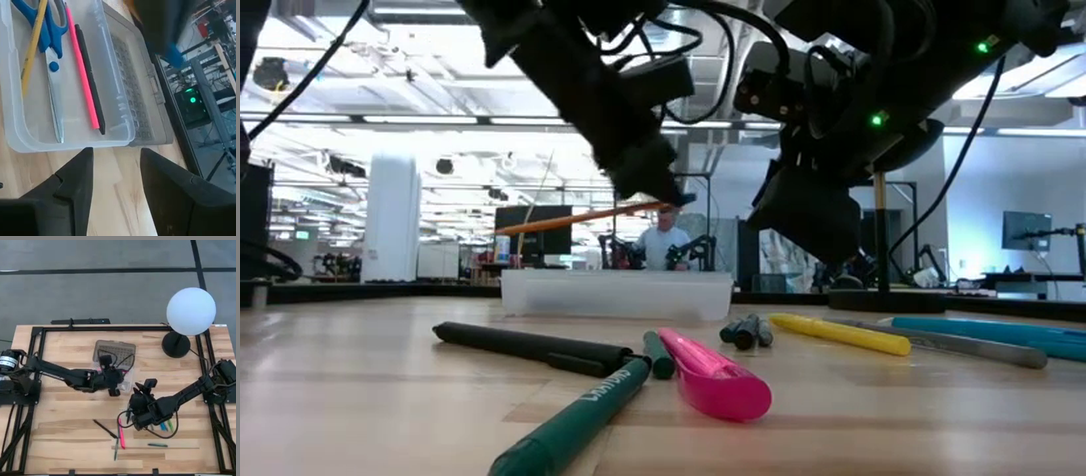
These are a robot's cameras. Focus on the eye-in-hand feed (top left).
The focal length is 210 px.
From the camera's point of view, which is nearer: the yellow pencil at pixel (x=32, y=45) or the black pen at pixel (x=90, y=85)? yellow pencil
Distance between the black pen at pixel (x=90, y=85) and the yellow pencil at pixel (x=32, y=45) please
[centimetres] 7.9
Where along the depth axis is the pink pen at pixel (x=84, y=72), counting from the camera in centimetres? 24.5
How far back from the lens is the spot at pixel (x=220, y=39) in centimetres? 289.2
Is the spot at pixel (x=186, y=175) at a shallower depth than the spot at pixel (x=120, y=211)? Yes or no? Yes.
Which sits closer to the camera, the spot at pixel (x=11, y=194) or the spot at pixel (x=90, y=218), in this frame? spot at pixel (x=11, y=194)
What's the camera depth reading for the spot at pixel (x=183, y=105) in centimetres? 268.8
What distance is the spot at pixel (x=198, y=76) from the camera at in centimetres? 275.0
